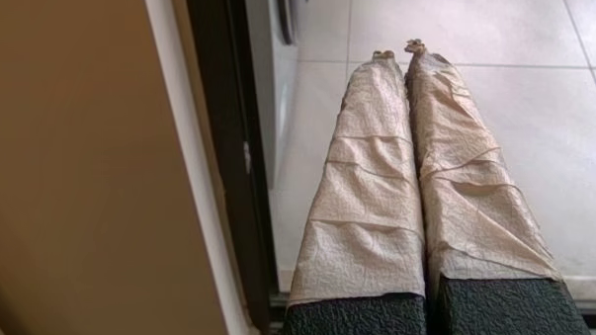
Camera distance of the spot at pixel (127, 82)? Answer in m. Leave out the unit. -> 0.549
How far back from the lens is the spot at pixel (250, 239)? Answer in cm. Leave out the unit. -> 85.6
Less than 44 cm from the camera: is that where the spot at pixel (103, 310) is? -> No.
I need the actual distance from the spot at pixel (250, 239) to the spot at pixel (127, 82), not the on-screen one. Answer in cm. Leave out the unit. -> 35.8
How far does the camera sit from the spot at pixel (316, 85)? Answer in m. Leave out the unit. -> 1.513
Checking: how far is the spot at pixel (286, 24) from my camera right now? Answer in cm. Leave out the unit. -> 108.0
